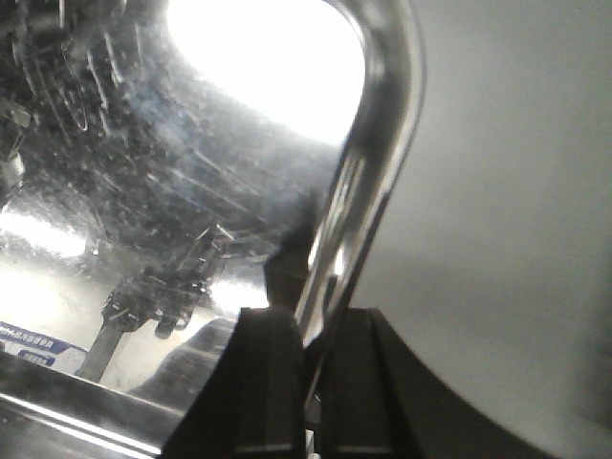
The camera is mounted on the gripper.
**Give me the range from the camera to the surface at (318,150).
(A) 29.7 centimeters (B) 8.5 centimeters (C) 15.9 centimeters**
(C)

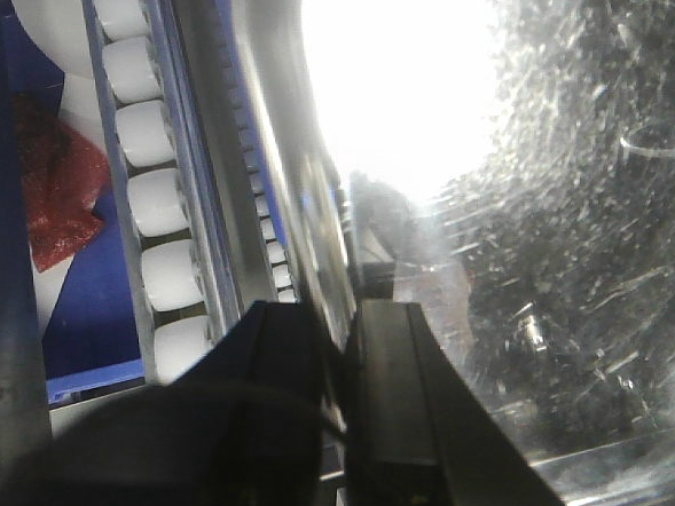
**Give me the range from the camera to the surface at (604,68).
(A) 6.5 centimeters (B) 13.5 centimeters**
(B)

